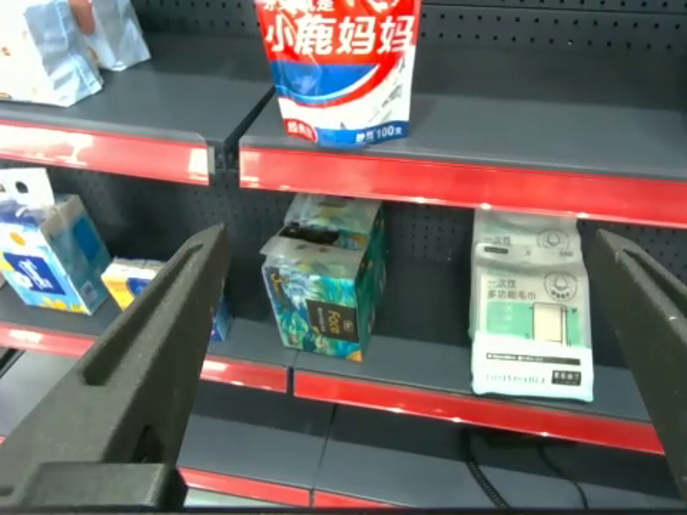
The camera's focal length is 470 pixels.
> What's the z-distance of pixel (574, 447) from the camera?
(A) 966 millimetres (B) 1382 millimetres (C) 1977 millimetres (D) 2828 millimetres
A
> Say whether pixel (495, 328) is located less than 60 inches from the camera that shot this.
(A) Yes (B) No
A
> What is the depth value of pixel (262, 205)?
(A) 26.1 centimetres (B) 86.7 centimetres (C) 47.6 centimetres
B
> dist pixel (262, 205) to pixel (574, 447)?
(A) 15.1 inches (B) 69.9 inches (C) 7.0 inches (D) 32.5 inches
D
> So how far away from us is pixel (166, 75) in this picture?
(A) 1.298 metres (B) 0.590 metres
B
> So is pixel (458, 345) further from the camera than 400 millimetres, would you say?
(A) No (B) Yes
B
